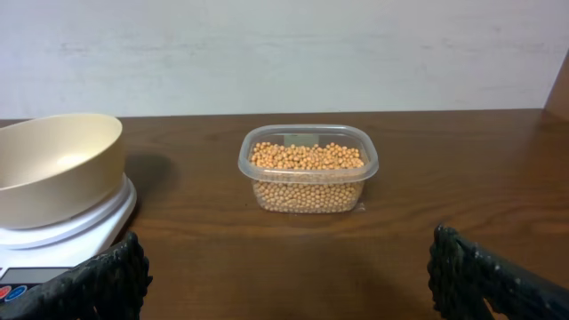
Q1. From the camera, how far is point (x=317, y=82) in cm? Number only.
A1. 58.7

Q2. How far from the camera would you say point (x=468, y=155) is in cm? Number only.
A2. 45.9

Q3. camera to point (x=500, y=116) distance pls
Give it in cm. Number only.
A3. 58.6

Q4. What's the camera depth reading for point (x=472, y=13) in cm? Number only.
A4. 52.6

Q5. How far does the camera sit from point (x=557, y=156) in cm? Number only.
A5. 44.9

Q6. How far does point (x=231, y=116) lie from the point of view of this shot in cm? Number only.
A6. 61.0

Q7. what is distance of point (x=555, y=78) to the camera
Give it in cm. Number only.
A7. 59.0

